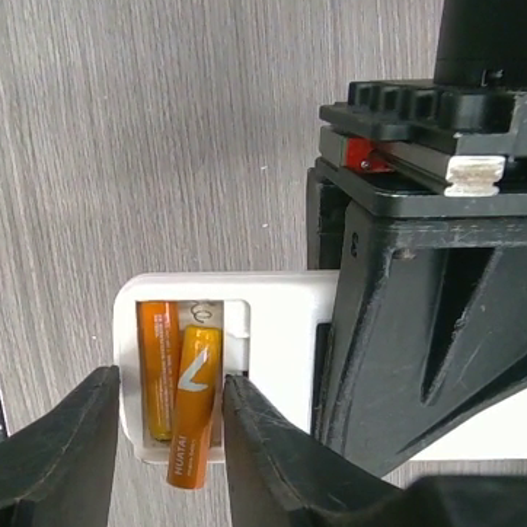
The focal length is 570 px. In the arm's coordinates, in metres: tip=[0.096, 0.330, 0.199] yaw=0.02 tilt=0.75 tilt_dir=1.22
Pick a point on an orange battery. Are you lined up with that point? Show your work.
Orange battery: at (201, 350)
Where the gripper would land if it went straight down: (169, 381)
Gap right in the picture ≈ 0.006 m
Gap up in the picture ≈ 0.011 m
Picture right, in the arm's axes = (cos(yaw), sin(yaw)) = (cos(0.02), sin(0.02)) = (1.000, 0.020)
Picture up, in the arm's axes = (-sin(yaw), cos(yaw)) = (-0.020, 1.000)
Move = gap right · picture right + gap up · picture up = 0.006 · (1.000, 0.020) + 0.011 · (-0.020, 1.000) = (0.006, 0.011) m
Goal = tip + move = (0.096, 0.330) + (0.006, 0.011) = (0.102, 0.341) m
Distance to move = √(0.006² + 0.011²) = 0.013 m
Lined up (within 0.02 m)? 0.013 < 0.02, so yes
